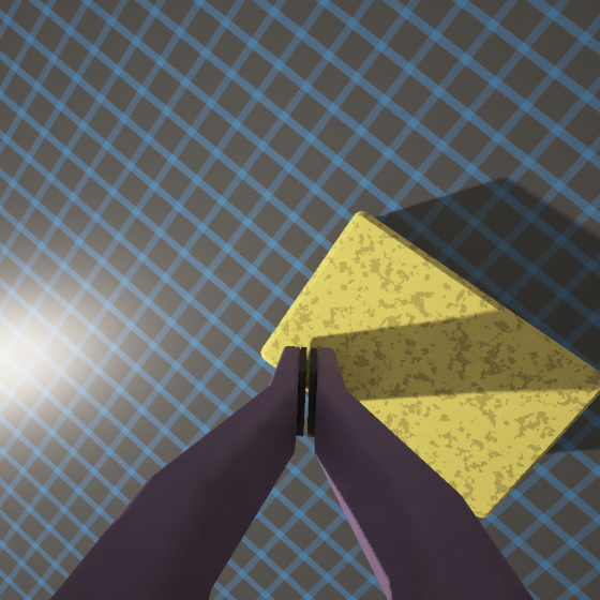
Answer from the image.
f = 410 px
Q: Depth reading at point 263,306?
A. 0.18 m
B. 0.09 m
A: A. 0.18 m
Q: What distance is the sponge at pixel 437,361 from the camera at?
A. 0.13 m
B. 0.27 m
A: A. 0.13 m
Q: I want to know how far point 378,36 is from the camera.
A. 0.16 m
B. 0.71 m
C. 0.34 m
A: A. 0.16 m
